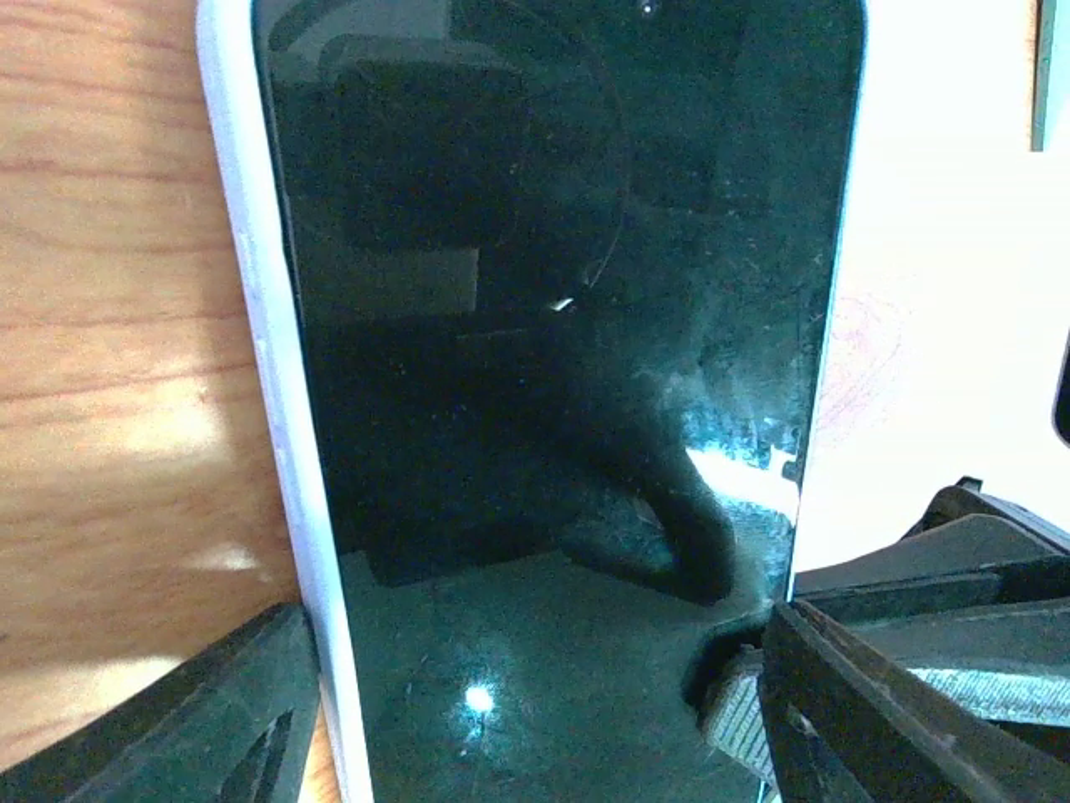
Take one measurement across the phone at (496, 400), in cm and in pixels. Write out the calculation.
Physical span ≈ 7.3 cm
Edge pixels: (264, 400), (813, 400)
Apparent span = 813 - 264 = 549 px
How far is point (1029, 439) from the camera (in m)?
0.59
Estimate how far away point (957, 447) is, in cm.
49.3
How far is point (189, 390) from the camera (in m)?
0.08
